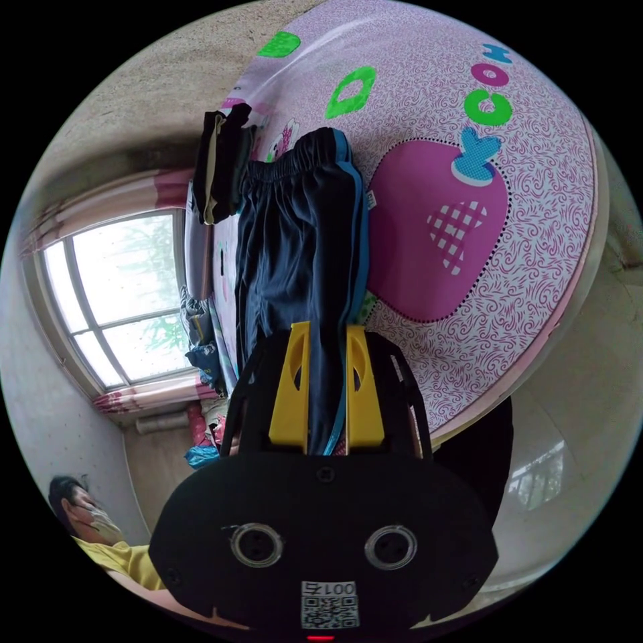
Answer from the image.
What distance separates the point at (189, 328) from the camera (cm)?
150.5cm or so.
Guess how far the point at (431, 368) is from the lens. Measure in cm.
Roughly 14.2cm.
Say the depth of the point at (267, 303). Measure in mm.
Estimated at 369mm.
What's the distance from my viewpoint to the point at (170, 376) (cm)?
Its depth is about 250.5cm.
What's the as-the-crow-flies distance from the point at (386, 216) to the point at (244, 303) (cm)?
About 54.5cm, straight-line.
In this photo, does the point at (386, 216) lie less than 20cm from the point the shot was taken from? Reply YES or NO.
YES
